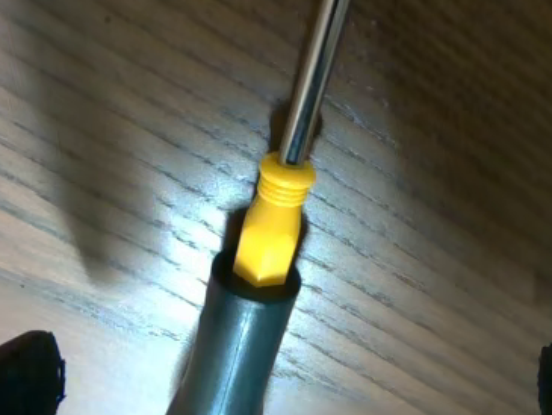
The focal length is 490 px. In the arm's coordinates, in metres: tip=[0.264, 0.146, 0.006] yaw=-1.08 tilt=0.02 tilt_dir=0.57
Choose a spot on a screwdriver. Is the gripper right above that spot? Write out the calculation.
Screwdriver: at (215, 411)
Where the gripper would land: (297, 303)
Gap right in the picture ≈ -0.017 m
Gap up in the picture ≈ -0.016 m
Picture right, in the arm's axes = (cos(yaw), sin(yaw)) = (cos(-1.08), sin(-1.08)) = (0.471, -0.882)
Picture up, in the arm's axes = (-sin(yaw), cos(yaw)) = (0.882, 0.471)
Move = gap right * picture right + gap up * picture up = -0.017 * (0.471, -0.882) + (-0.016) * (0.882, 0.471) = (-0.022, 0.007) m
Goal = tip + move = (0.264, 0.146) + (-0.022, 0.007) = (0.242, 0.153) m
Distance to move = sqrt((-0.022)^2 + 0.007^2) = 0.023 m
Lined up (within 0.02 m)? 0.023 >= 0.02, so no
